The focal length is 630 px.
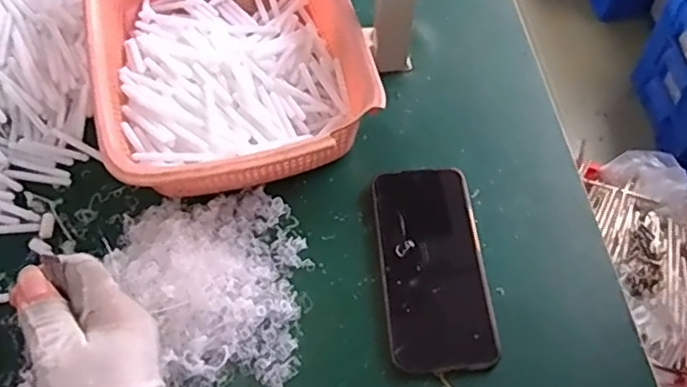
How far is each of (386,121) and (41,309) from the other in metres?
0.32

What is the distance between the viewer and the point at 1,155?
528mm

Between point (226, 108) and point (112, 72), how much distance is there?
0.10 meters

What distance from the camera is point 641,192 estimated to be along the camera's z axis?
1.15m

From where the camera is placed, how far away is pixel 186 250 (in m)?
0.46

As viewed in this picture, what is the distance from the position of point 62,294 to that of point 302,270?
174mm

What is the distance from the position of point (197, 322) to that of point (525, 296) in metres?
0.24

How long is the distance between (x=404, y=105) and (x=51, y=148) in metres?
0.31

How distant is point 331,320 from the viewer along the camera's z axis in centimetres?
45.9

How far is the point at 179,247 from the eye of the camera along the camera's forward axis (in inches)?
17.95

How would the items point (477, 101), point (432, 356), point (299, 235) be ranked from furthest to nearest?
point (477, 101) → point (299, 235) → point (432, 356)

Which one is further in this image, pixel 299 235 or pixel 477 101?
pixel 477 101

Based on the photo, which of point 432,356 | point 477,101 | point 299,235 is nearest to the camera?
point 432,356

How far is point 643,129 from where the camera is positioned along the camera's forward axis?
144.0 cm

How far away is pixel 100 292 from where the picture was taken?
14.00 inches

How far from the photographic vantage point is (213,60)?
1.746ft

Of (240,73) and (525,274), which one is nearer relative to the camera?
(525,274)

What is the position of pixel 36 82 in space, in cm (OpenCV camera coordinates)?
(-26.6, -9.7, 54.4)

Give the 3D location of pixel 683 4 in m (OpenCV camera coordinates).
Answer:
(0.684, -0.380, 1.241)

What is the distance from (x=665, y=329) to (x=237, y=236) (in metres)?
0.83

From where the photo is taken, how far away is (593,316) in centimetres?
45.4

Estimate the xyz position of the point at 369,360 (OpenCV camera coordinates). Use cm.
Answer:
(1.8, 11.5, 44.3)
